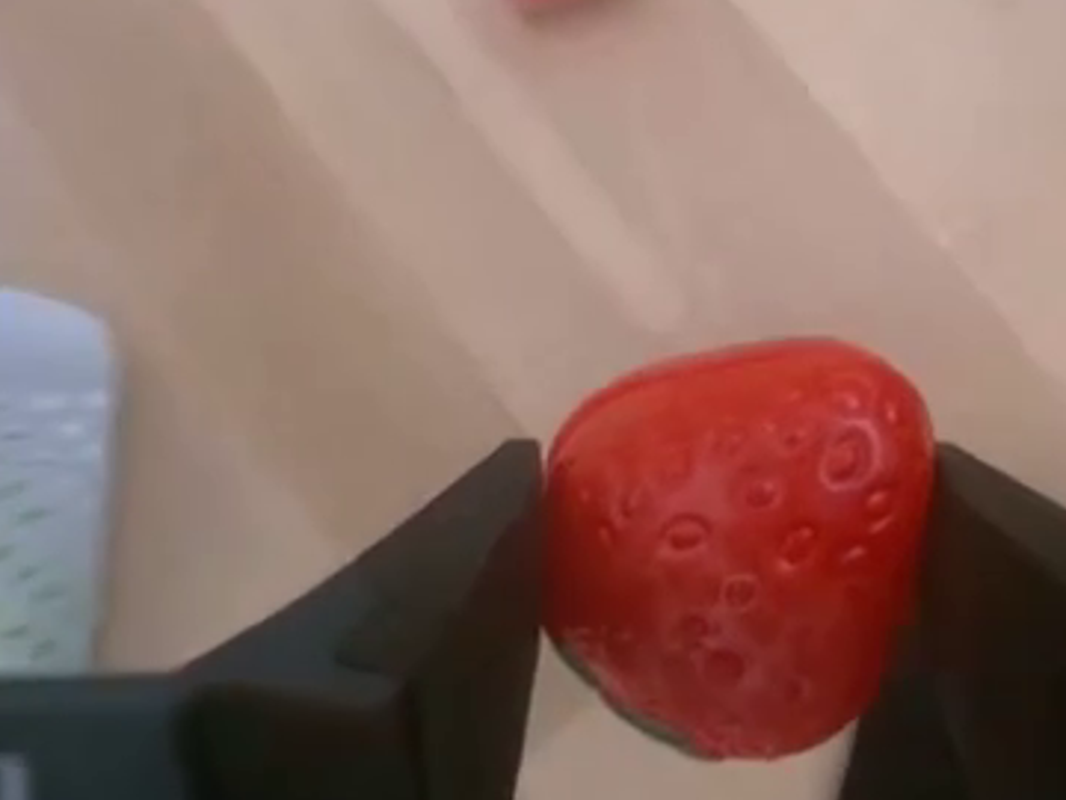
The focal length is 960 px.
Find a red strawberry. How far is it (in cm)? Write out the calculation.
Location: (738, 490)
Edge pixels: (738, 348), (738, 757)
Size in pixels = 757 − 348 = 409 px
Real size ≈ 4.3 cm
Distance = focal length × real size ÷ size in pixels = 960 × 4.3 ÷ 409 = 10.1 cm
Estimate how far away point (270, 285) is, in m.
0.22
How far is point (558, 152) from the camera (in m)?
0.21
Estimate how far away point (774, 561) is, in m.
0.09
